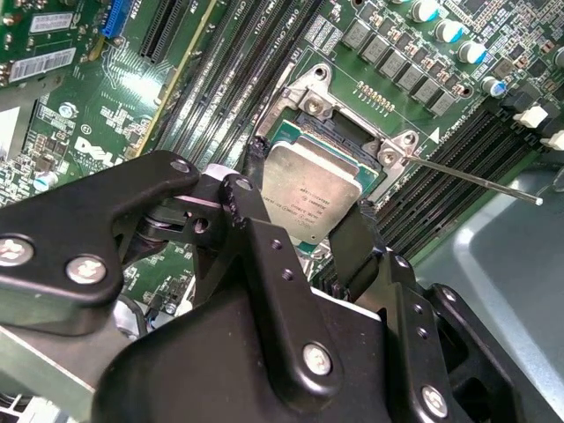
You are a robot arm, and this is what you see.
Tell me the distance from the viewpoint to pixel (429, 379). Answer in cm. around 7.2 centimeters
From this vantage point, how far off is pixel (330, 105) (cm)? around 16.2 centimeters
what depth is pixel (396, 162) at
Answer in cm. around 18.0 centimeters
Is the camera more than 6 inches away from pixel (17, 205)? no
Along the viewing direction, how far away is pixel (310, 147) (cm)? around 13.8 centimeters
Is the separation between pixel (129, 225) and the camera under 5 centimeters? no
